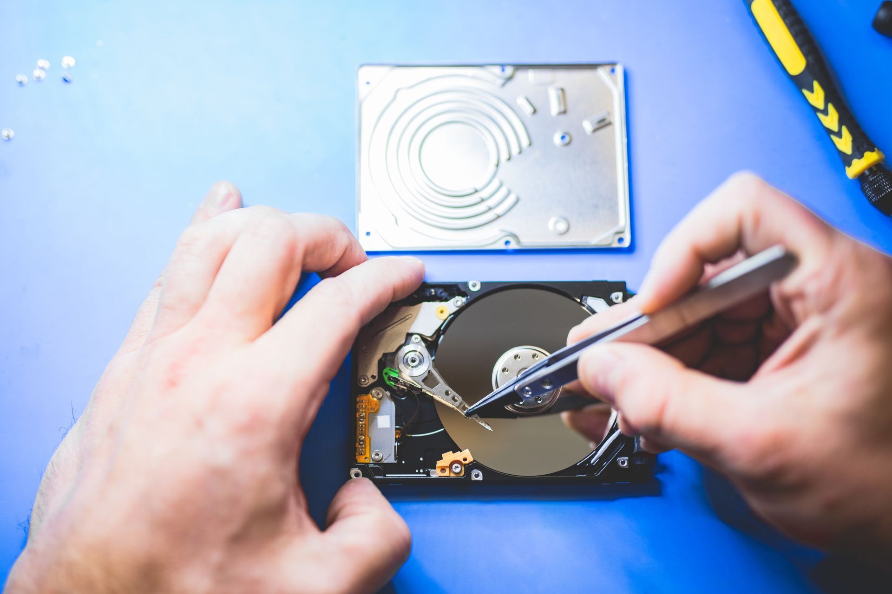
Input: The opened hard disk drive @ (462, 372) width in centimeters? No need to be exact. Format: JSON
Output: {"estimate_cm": 7}
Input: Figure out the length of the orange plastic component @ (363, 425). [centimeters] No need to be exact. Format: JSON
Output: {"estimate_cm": 2}
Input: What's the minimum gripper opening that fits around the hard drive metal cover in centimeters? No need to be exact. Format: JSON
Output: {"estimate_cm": 7}
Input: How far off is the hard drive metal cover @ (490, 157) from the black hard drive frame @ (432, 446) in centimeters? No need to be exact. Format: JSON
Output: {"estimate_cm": 11}
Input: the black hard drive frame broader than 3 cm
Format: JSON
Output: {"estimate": true}
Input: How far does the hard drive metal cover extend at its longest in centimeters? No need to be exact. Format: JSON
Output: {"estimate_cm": 10}
